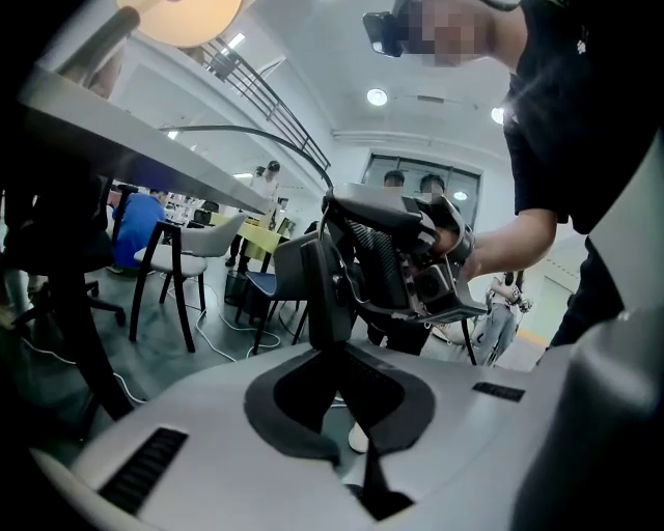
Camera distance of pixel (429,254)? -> Approximately 15 cm.
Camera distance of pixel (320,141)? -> Approximately 387 cm.
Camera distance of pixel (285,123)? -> Approximately 278 cm.
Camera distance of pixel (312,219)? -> Approximately 464 cm.
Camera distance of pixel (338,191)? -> Approximately 11 cm.
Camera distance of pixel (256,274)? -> Approximately 97 cm.
